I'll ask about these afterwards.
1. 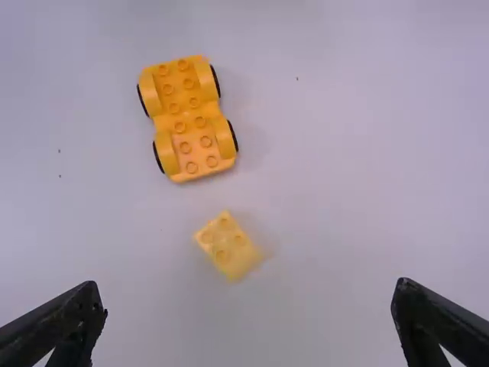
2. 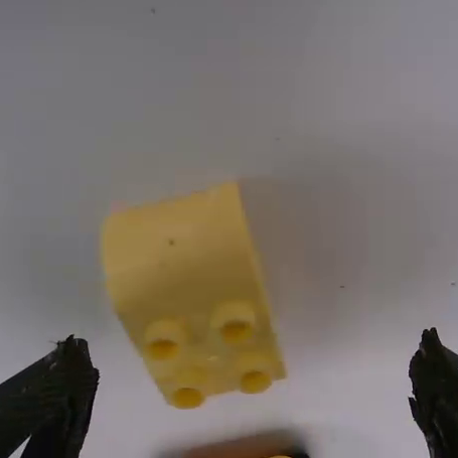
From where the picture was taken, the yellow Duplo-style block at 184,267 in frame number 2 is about 8.2 centimetres away.
